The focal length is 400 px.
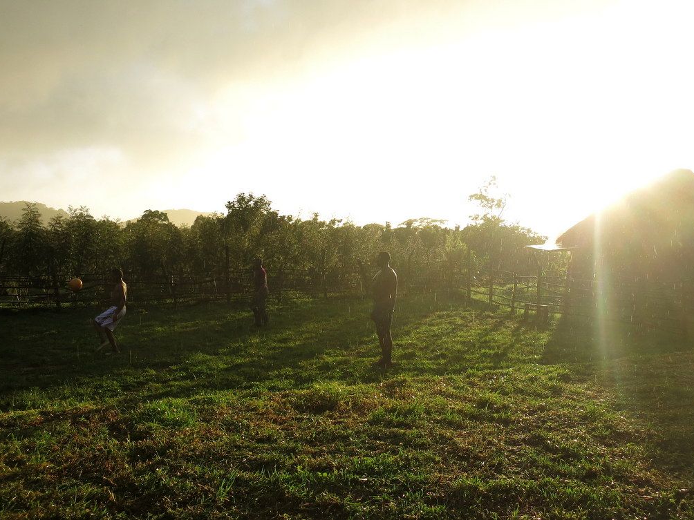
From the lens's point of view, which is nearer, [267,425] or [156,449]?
[156,449]

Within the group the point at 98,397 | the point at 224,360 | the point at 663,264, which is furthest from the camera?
the point at 663,264

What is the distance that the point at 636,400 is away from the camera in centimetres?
610

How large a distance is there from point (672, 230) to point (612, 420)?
699 inches

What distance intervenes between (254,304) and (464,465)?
10.1 meters

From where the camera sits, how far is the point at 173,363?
9.13 metres

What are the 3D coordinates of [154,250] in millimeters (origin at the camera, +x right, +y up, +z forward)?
(-10477, 518, 21530)

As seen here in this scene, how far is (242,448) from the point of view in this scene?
4.47 m

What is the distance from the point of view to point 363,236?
25.4 metres

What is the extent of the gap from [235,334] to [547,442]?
9.60 meters

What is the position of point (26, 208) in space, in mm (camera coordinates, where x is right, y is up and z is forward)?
(-15729, 2502, 19372)

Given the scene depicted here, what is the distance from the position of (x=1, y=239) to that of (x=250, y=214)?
14.1 m

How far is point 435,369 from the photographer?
881 cm

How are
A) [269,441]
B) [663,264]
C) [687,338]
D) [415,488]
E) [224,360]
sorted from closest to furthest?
[415,488]
[269,441]
[224,360]
[687,338]
[663,264]

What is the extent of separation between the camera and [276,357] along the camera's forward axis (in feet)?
32.1

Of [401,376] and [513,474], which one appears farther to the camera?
[401,376]

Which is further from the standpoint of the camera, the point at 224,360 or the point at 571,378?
the point at 224,360

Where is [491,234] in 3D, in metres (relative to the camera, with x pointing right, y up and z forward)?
(17.52, 3.10, 48.60)

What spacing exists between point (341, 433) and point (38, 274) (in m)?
20.7

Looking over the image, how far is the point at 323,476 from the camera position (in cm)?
387

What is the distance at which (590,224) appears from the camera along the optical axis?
20994mm

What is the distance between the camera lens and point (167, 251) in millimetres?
21863

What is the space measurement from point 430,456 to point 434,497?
745 mm
